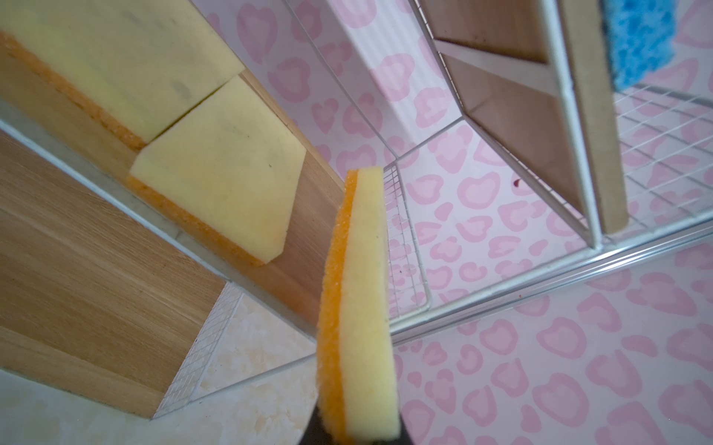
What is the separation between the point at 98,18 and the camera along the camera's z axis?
0.345 ft

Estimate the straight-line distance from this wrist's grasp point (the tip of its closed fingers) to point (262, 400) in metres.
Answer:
0.36

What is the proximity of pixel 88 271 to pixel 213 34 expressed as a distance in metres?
0.27

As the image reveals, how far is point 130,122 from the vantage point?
4.15 inches

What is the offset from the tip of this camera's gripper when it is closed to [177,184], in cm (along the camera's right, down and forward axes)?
(-7.2, -6.6, 0.8)

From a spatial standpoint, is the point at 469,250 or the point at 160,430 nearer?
the point at 160,430

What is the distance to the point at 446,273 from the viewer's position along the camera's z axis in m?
0.55

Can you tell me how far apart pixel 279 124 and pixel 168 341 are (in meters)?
0.28

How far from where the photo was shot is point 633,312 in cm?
42.0

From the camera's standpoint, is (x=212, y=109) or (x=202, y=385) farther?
(x=202, y=385)

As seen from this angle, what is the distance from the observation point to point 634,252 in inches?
17.69

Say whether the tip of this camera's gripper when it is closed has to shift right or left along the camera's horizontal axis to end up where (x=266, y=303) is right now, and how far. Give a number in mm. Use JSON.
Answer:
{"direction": "left", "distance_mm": 47}

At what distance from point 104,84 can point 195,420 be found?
0.34 meters

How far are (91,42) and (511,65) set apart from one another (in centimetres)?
16.9

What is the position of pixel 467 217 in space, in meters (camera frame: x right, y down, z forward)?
(0.216, -0.011, 0.480)

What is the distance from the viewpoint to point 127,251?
301mm

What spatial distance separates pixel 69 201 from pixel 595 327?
0.78 m

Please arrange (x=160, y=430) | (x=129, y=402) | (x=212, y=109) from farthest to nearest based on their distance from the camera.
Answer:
1. (x=160, y=430)
2. (x=129, y=402)
3. (x=212, y=109)

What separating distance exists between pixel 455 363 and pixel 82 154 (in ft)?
2.07

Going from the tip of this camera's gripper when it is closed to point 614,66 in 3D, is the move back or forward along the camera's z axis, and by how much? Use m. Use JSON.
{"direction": "back", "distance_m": 0.023}

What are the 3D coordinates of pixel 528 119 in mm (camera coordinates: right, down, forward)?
(84, -47, 121)

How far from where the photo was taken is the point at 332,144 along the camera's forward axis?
0.43 meters

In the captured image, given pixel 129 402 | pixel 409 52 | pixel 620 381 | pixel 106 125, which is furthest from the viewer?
pixel 620 381

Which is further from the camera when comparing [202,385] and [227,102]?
[202,385]

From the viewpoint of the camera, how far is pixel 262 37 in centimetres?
35.6

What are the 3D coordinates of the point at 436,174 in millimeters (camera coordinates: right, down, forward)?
(145, -83, 442)

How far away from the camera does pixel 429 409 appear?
51.4 centimetres
